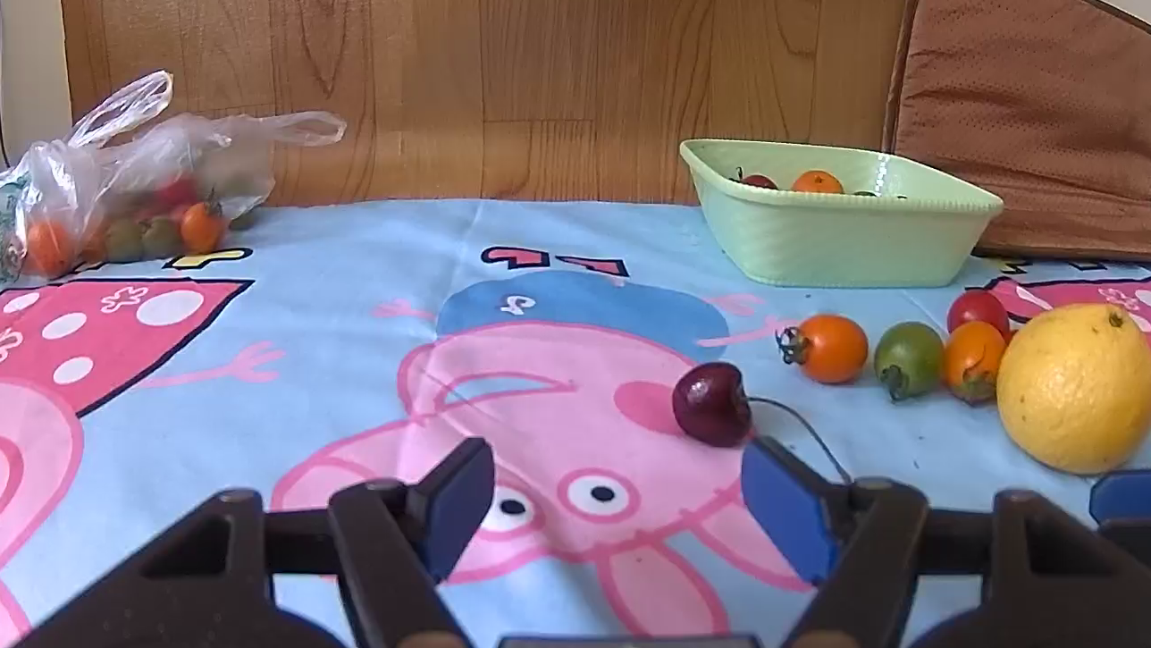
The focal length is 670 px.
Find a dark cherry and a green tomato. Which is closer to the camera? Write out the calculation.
Dark cherry: at (708, 398), depth ~ 21.6 cm
Green tomato: at (911, 349), depth ~ 24.2 cm
Depths: 21.6 < 24.2
Closer: dark cherry
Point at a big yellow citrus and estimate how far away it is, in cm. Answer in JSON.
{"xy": [1080, 374], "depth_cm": 18.6}
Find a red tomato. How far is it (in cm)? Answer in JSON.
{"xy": [986, 305], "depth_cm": 27.8}
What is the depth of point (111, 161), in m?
0.33
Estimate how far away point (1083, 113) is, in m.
0.52
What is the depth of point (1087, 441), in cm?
18.4
